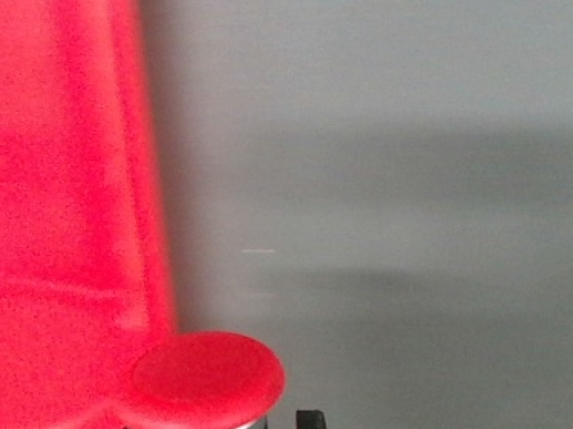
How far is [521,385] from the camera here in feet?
0.885

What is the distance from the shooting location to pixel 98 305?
264 mm

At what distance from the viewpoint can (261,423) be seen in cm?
12.7

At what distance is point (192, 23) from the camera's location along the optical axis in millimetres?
223

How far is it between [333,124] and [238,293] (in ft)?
0.274

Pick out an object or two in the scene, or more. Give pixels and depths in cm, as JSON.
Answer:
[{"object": "red button", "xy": [207, 385], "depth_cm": 12.0}]

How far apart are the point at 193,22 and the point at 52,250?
11.5 centimetres

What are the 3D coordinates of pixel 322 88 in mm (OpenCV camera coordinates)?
(14, -48, 230)

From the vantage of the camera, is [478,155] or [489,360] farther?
[489,360]

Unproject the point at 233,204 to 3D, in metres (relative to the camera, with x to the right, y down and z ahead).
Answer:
(-0.022, -0.004, 0.246)

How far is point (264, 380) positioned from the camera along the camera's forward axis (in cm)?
12.3

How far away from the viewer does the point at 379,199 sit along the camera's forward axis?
0.801 feet

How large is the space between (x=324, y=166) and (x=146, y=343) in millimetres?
116

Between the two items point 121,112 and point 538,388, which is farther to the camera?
point 538,388

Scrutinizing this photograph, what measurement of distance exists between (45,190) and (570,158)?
0.699ft

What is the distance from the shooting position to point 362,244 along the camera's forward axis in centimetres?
25.1

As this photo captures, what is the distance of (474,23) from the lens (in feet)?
0.727

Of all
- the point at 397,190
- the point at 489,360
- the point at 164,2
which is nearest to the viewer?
the point at 164,2
